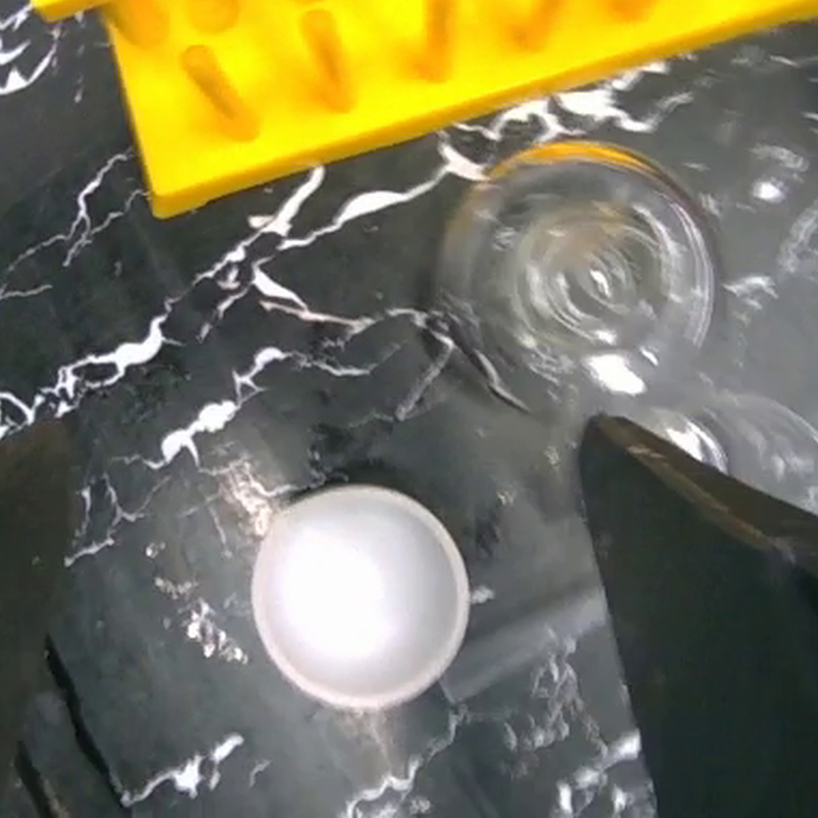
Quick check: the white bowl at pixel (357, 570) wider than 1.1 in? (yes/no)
yes
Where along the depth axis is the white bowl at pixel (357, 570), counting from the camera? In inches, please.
about 11.1 in
